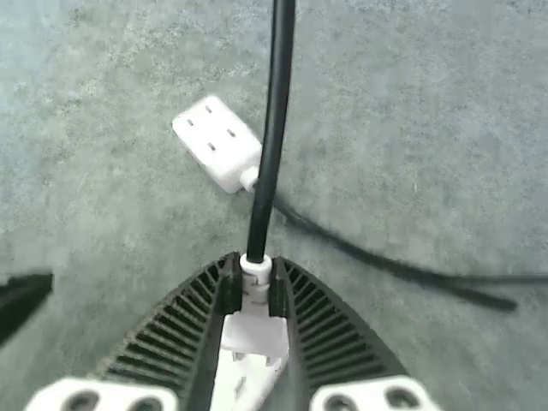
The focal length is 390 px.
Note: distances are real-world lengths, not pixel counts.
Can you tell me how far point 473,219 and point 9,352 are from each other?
0.223 m

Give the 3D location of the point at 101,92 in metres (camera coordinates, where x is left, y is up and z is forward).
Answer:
(0.113, 0.070, 0.242)

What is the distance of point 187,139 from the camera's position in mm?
197

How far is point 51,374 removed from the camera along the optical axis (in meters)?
0.167

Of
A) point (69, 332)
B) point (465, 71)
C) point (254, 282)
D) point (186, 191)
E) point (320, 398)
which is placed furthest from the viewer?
point (465, 71)

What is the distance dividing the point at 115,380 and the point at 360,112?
0.187 meters

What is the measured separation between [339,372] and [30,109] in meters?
0.249

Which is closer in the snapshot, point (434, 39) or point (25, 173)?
point (25, 173)

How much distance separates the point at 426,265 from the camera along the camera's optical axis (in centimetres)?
17.8

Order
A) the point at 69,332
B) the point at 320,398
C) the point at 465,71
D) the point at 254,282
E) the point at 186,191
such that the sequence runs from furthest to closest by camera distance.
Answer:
the point at 465,71 → the point at 186,191 → the point at 69,332 → the point at 254,282 → the point at 320,398

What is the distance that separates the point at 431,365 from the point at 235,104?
0.170 m

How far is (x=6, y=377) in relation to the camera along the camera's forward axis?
0.167 metres

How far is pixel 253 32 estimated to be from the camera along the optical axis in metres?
0.260

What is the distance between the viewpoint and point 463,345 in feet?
0.531

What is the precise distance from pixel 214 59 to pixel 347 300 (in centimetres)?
17.3

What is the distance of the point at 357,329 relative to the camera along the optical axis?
9.4cm

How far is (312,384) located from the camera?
8.0 centimetres

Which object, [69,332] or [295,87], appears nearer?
[69,332]

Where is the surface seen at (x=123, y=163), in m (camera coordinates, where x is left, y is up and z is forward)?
(0.088, 0.024, 0.216)

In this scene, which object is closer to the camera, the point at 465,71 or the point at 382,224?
the point at 382,224

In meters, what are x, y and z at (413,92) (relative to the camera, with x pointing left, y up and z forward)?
(-0.076, 0.066, 0.226)

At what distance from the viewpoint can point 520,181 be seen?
19.5 centimetres

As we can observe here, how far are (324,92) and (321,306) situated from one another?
0.158 meters
